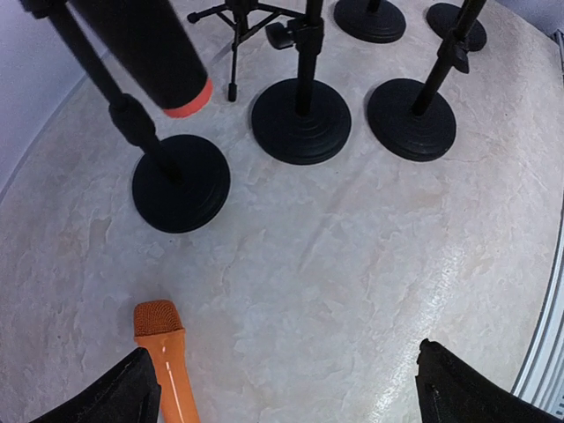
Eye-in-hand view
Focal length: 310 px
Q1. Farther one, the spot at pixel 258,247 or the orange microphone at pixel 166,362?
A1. My answer is the spot at pixel 258,247.

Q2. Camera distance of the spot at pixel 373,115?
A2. Close to 337 millimetres.

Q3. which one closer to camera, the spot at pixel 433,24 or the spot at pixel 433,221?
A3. Looks like the spot at pixel 433,221.

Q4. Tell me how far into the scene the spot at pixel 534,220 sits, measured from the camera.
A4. Maybe 312 millimetres.

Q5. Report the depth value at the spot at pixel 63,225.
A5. Its depth is about 311 millimetres.

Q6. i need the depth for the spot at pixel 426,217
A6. Estimated at 314 millimetres.

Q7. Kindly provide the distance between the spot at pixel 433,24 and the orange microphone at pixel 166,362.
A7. Around 578 millimetres.

